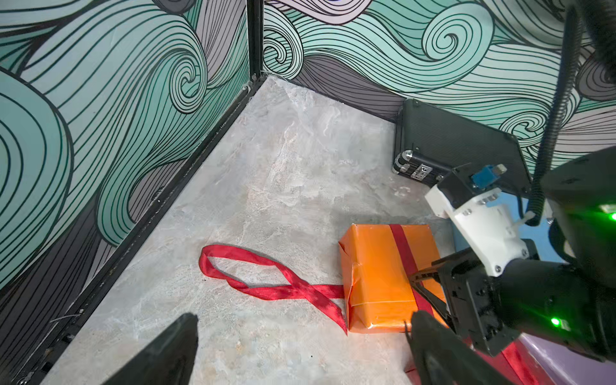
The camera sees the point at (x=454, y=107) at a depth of 0.557 meters.
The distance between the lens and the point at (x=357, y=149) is 0.517 meters.
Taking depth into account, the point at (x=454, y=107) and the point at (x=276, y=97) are 0.461 meters apart.
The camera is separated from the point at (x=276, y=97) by 0.563 meters.
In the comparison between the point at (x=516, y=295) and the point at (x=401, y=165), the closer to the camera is the point at (x=516, y=295).
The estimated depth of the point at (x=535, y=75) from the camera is 0.465 meters.
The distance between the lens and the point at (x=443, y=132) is 0.495 meters.
